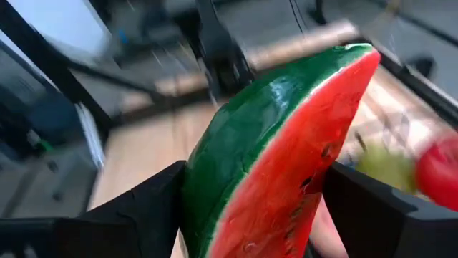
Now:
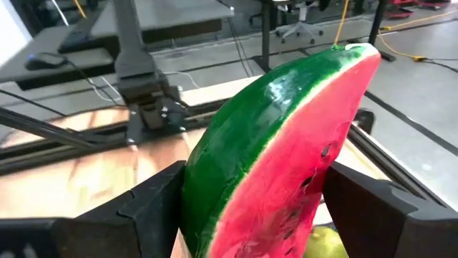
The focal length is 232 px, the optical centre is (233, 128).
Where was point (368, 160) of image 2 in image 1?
[423, 102]
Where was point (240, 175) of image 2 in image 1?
moved
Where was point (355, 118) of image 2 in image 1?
[414, 65]
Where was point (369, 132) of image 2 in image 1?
[428, 78]
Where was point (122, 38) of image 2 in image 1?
[203, 10]
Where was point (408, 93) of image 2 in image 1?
out of view
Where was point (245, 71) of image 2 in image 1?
[298, 25]
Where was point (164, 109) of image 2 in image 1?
[236, 67]
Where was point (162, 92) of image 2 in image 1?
[235, 53]
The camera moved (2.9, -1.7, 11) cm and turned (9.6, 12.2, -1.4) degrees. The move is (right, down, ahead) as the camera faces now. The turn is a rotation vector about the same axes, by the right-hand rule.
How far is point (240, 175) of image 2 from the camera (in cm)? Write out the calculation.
Same point in image 1: it moved, so can't triangulate
Depth by eye ≈ 6.6 cm
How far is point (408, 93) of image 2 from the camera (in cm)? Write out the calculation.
Same point in image 1: out of view, so can't triangulate
Depth by eye ≈ 213.7 cm
